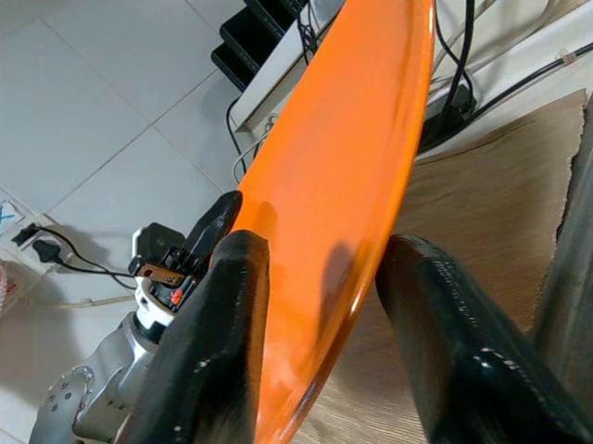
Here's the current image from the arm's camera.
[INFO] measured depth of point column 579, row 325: 18.6 cm
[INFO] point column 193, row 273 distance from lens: 29.7 cm
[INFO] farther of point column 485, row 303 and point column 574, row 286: point column 574, row 286
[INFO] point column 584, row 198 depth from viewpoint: 23.1 cm
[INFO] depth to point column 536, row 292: 20.5 cm
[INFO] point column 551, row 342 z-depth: 18.1 cm
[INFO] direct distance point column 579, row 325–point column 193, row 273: 25.1 cm
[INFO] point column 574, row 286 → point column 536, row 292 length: 1.8 cm
